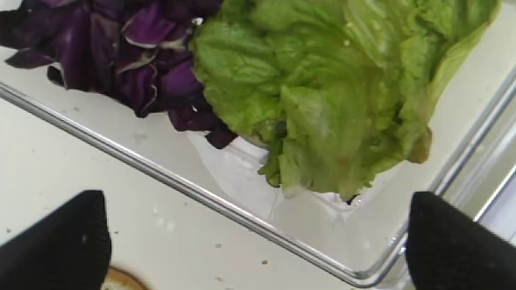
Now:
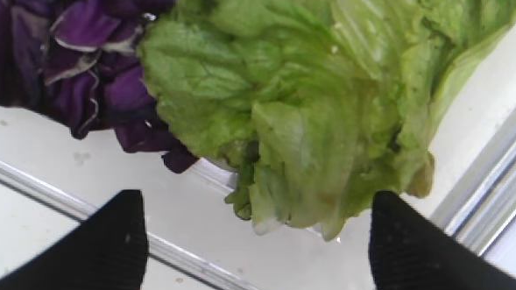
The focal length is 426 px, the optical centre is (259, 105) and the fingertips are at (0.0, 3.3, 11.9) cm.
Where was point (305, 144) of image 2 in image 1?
[324, 117]
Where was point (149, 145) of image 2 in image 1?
[196, 125]
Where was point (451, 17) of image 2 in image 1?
[443, 18]
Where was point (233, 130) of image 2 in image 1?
[265, 111]
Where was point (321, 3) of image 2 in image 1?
[335, 7]
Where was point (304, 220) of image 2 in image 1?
[324, 183]
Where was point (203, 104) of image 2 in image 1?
[241, 88]
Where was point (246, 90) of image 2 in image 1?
[276, 77]
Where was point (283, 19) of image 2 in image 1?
[305, 17]
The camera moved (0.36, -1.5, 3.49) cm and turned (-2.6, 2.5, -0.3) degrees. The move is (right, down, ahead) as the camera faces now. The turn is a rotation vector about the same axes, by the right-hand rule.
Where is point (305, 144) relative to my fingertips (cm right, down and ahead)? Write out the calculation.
Match in image 1: (324, 117)
Lens distortion: small
With the camera's turn undone = (324, 117) rotated by (2.6, -2.5, 0.3) degrees = (305, 98)
Parallax in y = 98 - 144 = -46 px
Pixels from centre = 98 - 105 = -7 px
Depth = (focal length * move down - pixels from centre * move ahead) / parallax = (426 * (-1.5) - (-7) * 3.49) / (-46) = (-639 - (-24.43)) / (-46) = -614.57 / (-46) = 13.4 cm
Right of the camera = (x - centre x) * depth / focal length = (305 - 259) * 13.4 / 426 = 1.4 cm
Down from the camera = (y - centre y) * depth / focal length = (144 - 105) * 13.4 / 426 = 1.2 cm
Offset = (right, down, depth) - fingertips = (1.4, 1.2, 13.4) - (0.0, 3.3, 11.9) = (1.4, -2.1, 1.5) cm
Would the fingertips close on that exact spot? no
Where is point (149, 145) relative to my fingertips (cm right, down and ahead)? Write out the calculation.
Match in image 1: (196, 125)
Lens distortion: small
With the camera's turn undone = (196, 125) rotated by (2.6, -2.5, 0.3) degrees = (177, 105)
Parallax in y = 105 - 145 = -40 px
Pixels from centre = 105 - 105 = 0 px
Depth = (focal length * move down - pixels from centre * move ahead) / parallax = (426 * (-1.5) - 0 * 3.49) / (-40) = (-639 - 0) / (-40) = -639 / (-40) = 16.0 cm
Right of the camera = (x - centre x) * depth / focal length = (149 - 259) * 16.0 / 426 = -4.1 cm
Down from the camera = (y - centre y) * depth / focal length = (145 - 105) * 16.0 / 426 = 1.5 cm
Offset = (right, down, depth) - fingertips = (-4.1, 1.5, 16.0) - (0.0, 3.3, 11.9) = (-4.1, -1.8, 4.1) cm
Would the fingertips close on that exact spot? no
